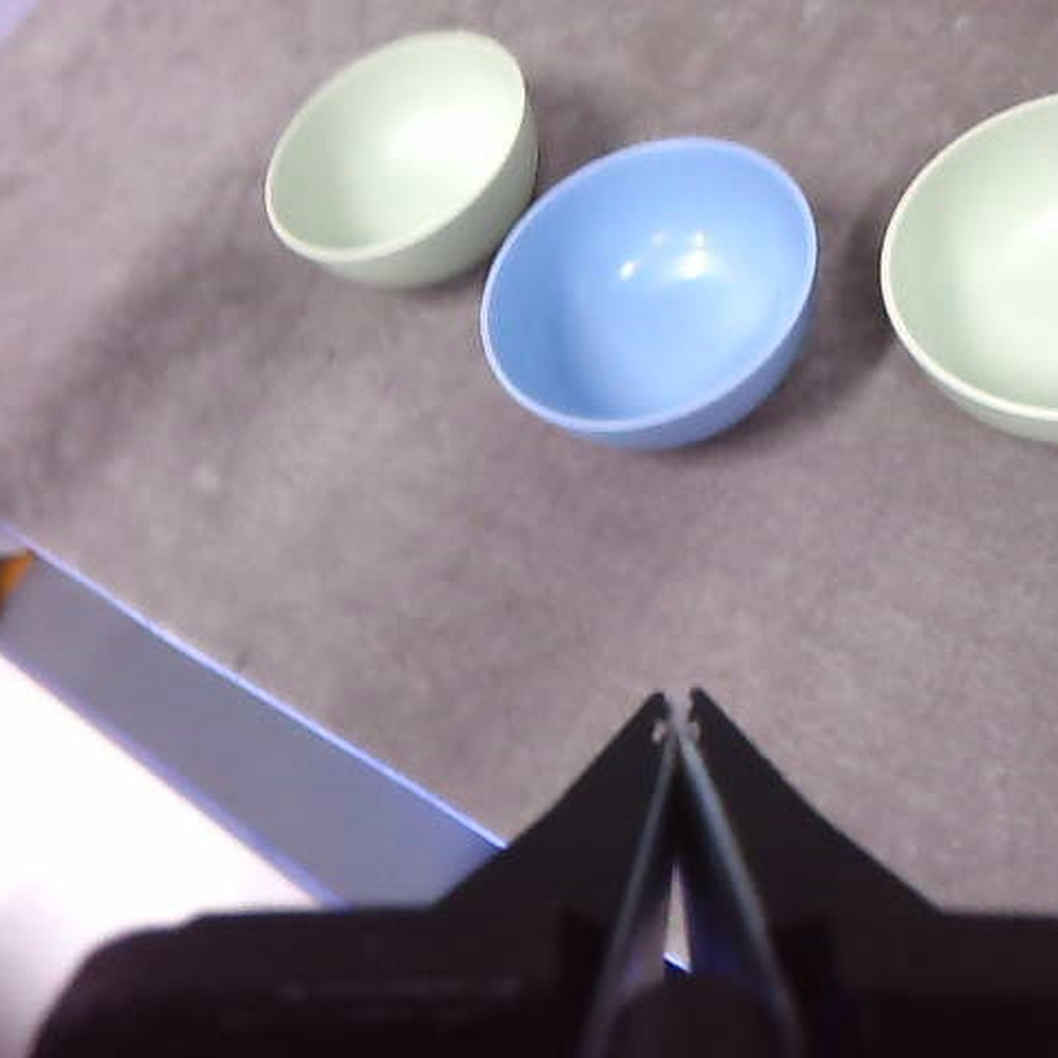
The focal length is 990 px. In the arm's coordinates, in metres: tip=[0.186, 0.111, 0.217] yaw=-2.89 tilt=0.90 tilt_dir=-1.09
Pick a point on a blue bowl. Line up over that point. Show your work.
Blue bowl: at (651, 292)
Spot straight below the gripper: (853, 923)
Error right in the image ≈ -0.069 m
Error up in the image ≈ 0.262 m
Image right, in the arm's axes = (cos(yaw), sin(yaw)) = (cos(-2.89), sin(-2.89)) = (-0.969, -0.249)
Image up, in the arm's axes = (-sin(yaw), cos(yaw)) = (0.249, -0.969)
Move = error right · image right + error up · image up = -0.069 · (-0.969, -0.249) + 0.262 · (0.249, -0.969) = (0.132, -0.237) m
Target = tip + move = (0.186, 0.111) + (0.132, -0.237) = (0.318, -0.126) m
Distance to move = √(0.132² + (-0.237)²) = 0.271 m
Lined up already (within 0.02 m)? 0.271 ≥ 0.02, so no
